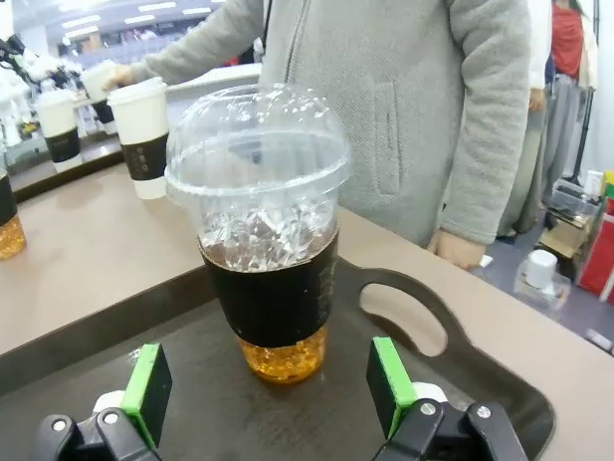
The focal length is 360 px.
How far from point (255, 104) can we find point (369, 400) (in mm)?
190

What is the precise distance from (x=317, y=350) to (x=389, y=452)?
15.7 cm

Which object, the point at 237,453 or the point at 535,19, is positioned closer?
the point at 237,453

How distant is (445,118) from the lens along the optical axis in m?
0.422

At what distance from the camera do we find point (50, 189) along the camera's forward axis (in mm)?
580

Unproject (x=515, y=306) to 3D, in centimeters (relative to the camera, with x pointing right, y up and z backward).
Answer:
(18.8, -6.7, -28.2)

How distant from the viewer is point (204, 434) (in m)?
0.196

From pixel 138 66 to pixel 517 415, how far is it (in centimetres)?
86.0

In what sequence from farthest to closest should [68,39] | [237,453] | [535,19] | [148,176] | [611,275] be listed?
[68,39] → [611,275] → [535,19] → [148,176] → [237,453]

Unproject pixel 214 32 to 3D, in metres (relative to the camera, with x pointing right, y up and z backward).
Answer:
(-0.191, 0.412, -0.653)

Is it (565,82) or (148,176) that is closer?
(148,176)

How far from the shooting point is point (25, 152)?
181.8 cm

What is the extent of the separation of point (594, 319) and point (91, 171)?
6.758ft

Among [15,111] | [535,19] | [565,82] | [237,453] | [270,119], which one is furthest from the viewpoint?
[15,111]

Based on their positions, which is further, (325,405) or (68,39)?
(68,39)

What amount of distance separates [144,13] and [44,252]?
19.680 ft

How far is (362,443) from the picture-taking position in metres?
0.189

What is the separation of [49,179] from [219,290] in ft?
1.995

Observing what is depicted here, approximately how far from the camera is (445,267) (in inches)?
13.27

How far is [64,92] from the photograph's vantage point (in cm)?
58.2

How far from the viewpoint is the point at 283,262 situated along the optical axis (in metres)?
0.167

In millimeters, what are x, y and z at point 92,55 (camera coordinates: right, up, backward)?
(-3402, 2796, -4516)

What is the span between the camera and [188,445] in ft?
0.617
